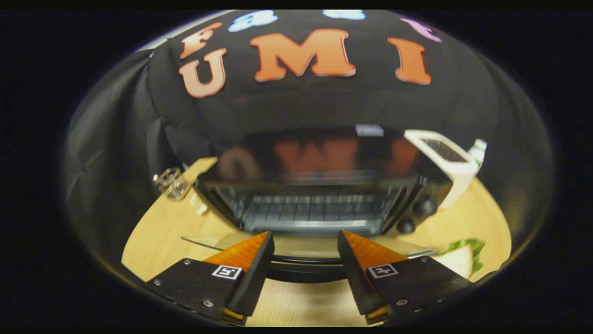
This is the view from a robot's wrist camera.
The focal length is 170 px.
Please determine how far apart the spot at pixel 368,230 and the spot at pixel 233,97 are.
A. 73.3cm B. 134.2cm
A. 73.3cm
how far is the spot at pixel 403,187 from the spot at pixel 339,122 in real life
A. 94.9cm B. 25.0cm C. 12.9cm D. 48.7cm
D. 48.7cm
Work out how far the spot at pixel 362,66 is from the spot at pixel 415,103.
A. 12.8cm B. 26.4cm
B. 26.4cm
which of the spot at pixel 368,230 and the spot at pixel 362,66 does the camera see from farther away
A. the spot at pixel 362,66 B. the spot at pixel 368,230
A. the spot at pixel 362,66
What's the camera's distance to the spot at pixel 400,174?
A. 42.6cm B. 21.3cm
B. 21.3cm
How far is the spot at pixel 339,122 from where the picture was taken?
A. 172.2cm B. 284.6cm C. 104.1cm D. 63.0cm
D. 63.0cm
